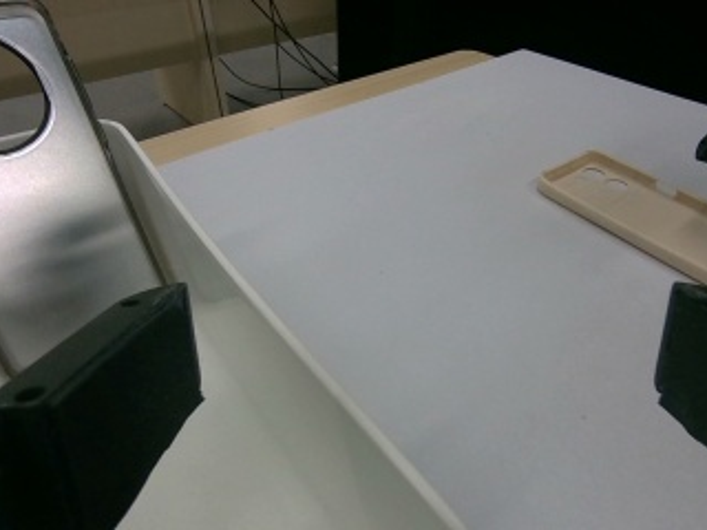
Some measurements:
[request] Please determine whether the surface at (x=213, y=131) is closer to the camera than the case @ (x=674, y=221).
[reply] no
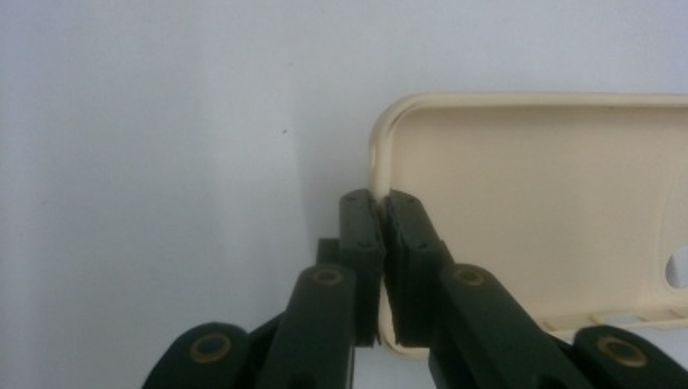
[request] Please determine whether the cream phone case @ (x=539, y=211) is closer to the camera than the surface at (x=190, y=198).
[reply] yes
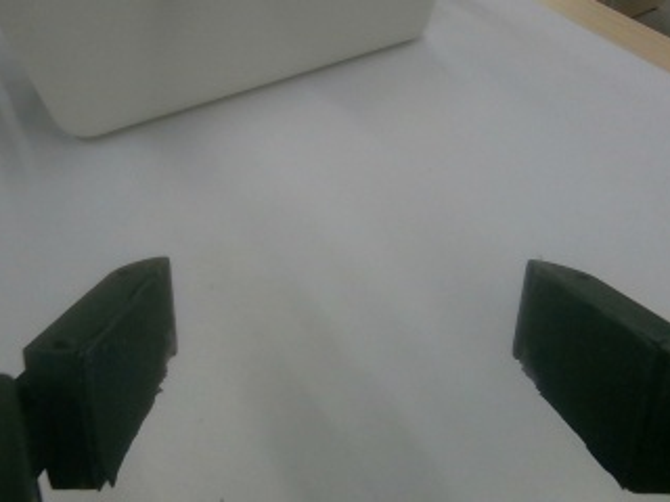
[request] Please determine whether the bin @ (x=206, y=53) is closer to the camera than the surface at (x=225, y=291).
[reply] no
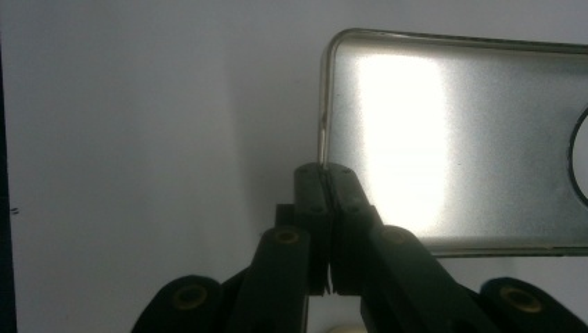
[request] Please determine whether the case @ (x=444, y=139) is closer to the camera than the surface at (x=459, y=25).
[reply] yes
